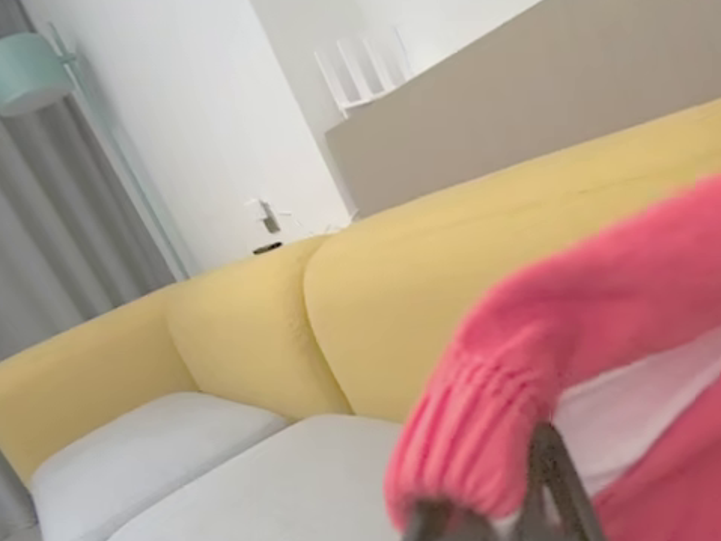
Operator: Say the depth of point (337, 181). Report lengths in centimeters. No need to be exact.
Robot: 192 centimetres
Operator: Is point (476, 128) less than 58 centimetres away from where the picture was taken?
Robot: no
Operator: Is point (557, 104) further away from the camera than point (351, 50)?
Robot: no
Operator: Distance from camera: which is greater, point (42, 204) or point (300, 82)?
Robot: point (42, 204)
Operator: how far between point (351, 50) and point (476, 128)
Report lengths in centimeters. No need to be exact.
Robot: 59 centimetres
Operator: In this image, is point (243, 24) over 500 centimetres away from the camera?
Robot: no
